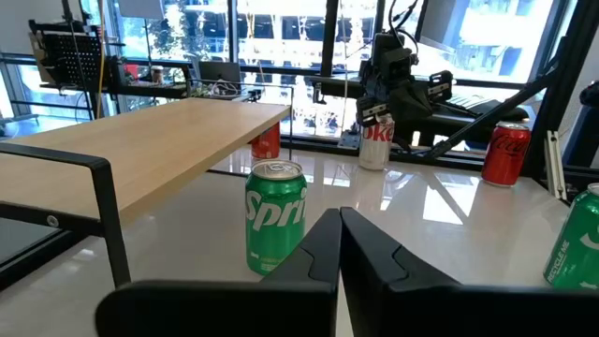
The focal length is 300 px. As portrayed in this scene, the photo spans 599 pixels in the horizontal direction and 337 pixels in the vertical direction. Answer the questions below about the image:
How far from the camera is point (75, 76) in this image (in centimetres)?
216.2

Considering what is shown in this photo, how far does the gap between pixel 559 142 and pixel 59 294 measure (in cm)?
86.4

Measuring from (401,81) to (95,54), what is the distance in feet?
7.476

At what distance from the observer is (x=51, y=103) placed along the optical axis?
3.525 meters

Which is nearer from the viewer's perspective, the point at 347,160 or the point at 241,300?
the point at 241,300

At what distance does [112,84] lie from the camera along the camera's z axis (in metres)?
2.207

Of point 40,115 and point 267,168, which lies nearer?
point 267,168

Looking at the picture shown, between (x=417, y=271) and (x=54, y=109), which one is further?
(x=54, y=109)

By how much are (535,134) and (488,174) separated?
156 mm

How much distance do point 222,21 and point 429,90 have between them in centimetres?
327.0

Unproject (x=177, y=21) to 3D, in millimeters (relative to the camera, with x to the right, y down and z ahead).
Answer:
(-1389, -1662, 3340)

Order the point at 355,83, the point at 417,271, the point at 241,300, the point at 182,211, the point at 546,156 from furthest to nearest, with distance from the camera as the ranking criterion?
the point at 355,83 > the point at 546,156 > the point at 182,211 > the point at 417,271 > the point at 241,300

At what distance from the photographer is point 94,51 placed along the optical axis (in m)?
2.045

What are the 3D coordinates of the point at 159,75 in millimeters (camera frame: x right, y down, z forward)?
(-1213, -818, 2559)

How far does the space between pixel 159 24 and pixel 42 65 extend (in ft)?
4.926

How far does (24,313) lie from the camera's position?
26.7 centimetres

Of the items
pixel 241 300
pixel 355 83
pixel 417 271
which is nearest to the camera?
pixel 241 300

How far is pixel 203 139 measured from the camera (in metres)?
0.324

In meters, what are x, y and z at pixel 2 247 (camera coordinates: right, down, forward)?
(-0.324, 0.082, 0.325)

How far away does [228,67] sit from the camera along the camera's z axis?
2.392 metres

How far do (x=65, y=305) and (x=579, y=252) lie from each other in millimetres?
509

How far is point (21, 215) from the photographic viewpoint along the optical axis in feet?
0.566

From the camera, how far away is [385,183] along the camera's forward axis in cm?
60.1
